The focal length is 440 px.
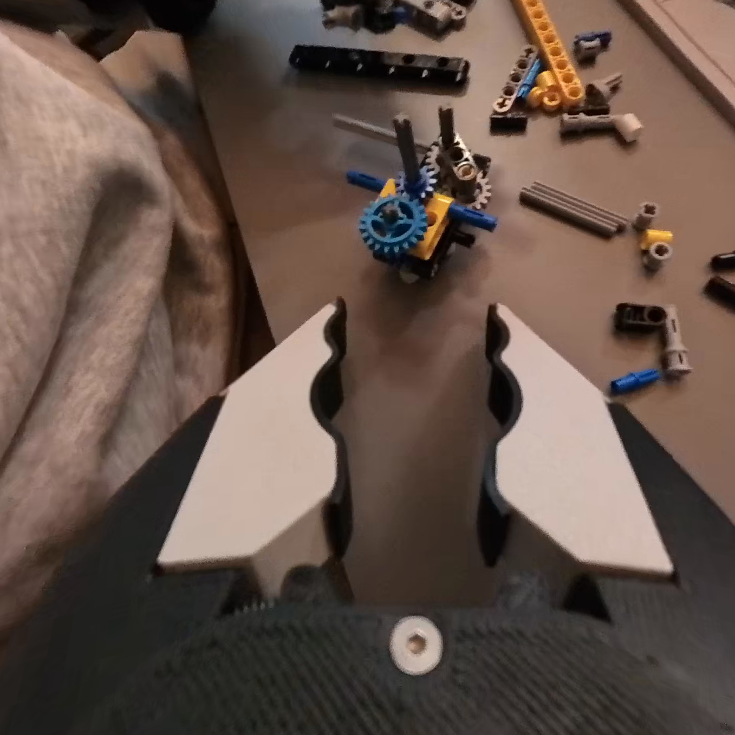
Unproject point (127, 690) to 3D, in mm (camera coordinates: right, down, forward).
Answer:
(-24, 34, 52)

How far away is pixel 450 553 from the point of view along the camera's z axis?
14.1 centimetres

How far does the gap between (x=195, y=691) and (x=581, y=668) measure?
4.2cm

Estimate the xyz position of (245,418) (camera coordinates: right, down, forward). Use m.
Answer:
(-0.023, 0.009, 0.091)

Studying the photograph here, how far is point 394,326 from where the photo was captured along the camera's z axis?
0.166m

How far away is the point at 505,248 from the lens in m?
0.163

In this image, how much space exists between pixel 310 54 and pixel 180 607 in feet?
0.756

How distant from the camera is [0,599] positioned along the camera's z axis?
0.472 ft

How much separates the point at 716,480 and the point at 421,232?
12.1 centimetres

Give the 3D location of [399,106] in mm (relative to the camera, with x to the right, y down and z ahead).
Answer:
(17, -121, 193)

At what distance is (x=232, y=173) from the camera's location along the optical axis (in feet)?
0.670

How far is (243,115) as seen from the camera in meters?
0.212

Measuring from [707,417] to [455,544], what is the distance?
0.301 ft

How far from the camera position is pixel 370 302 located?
0.171m

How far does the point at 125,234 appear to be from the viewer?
0.157m

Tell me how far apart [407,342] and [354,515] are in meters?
0.063

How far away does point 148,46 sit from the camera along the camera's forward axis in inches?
10.07
